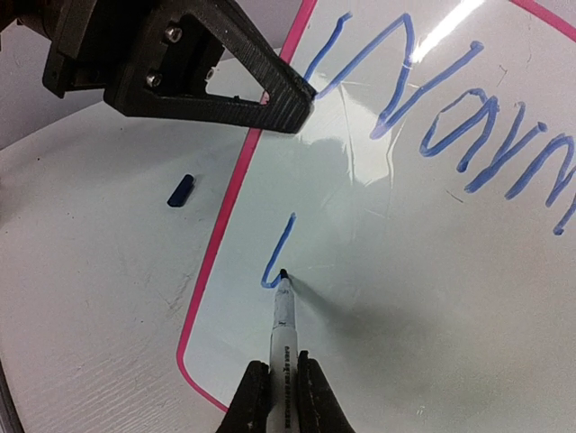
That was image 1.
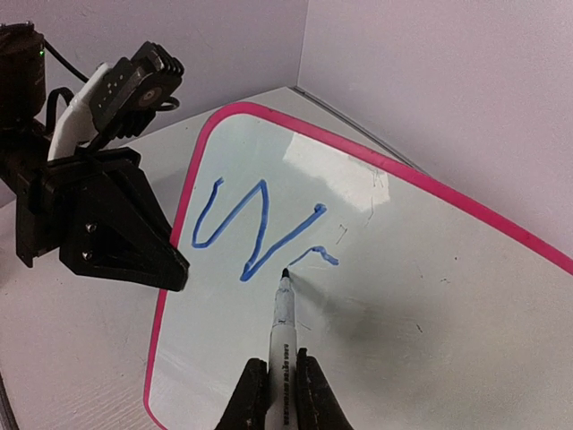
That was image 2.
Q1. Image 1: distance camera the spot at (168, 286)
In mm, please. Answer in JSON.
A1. {"answer_mm": 265}

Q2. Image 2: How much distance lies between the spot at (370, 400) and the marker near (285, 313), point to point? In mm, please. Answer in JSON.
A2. {"answer_mm": 77}

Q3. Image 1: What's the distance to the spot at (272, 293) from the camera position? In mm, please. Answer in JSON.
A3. {"answer_mm": 146}

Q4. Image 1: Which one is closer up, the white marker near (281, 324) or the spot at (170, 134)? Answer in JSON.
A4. {"answer": "white marker near (281, 324)"}

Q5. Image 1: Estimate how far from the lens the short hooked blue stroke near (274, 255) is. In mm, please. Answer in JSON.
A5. {"answer_mm": 141}

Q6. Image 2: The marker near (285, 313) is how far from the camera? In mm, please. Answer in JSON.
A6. {"answer_mm": 116}

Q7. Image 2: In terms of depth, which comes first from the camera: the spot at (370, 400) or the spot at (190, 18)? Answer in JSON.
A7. {"answer": "spot at (370, 400)"}

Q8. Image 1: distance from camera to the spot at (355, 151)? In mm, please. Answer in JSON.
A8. {"answer_mm": 116}

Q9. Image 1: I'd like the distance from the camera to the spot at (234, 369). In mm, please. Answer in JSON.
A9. {"answer_mm": 171}

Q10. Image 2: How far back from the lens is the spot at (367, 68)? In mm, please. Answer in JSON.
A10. {"answer_mm": 548}

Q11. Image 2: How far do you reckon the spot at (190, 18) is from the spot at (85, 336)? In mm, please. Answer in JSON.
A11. {"answer_mm": 510}

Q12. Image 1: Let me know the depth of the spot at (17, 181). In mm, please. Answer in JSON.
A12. {"answer_mm": 313}

